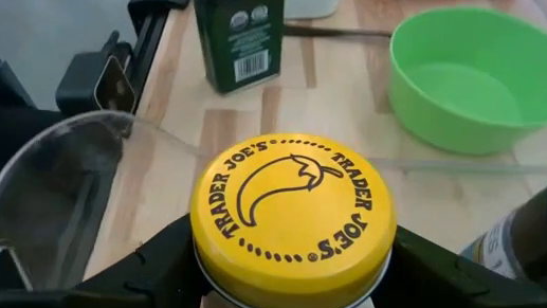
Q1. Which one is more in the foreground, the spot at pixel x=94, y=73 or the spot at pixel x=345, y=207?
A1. the spot at pixel x=345, y=207

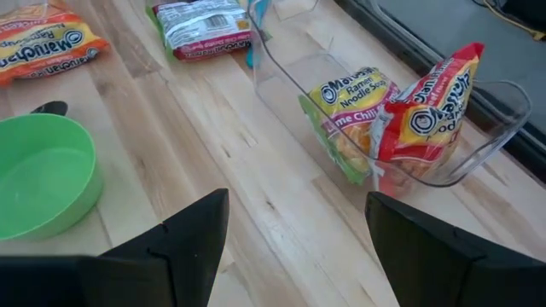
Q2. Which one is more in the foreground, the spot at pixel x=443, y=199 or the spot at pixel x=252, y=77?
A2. the spot at pixel x=443, y=199

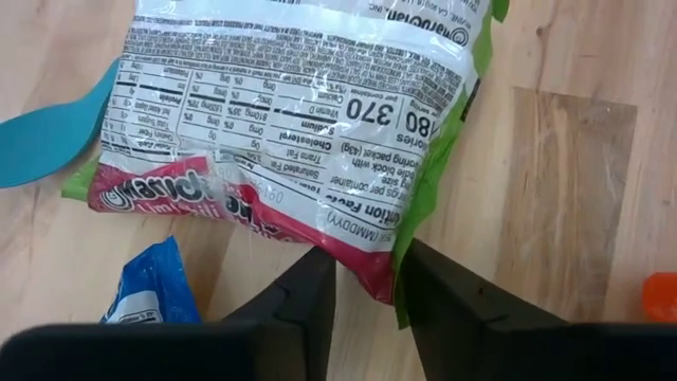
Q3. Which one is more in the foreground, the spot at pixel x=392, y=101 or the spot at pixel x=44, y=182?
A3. the spot at pixel x=392, y=101

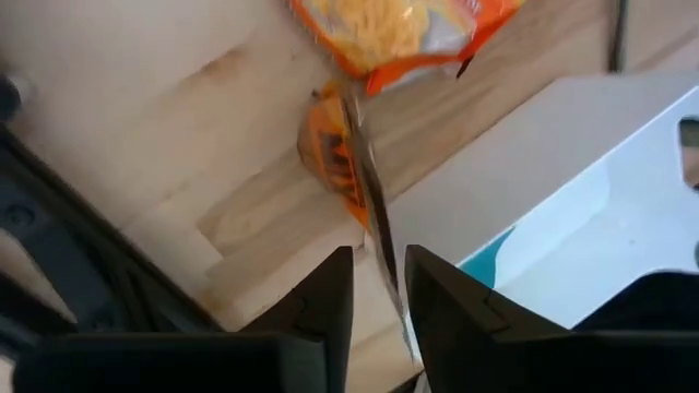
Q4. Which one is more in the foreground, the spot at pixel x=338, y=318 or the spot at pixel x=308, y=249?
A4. the spot at pixel x=338, y=318

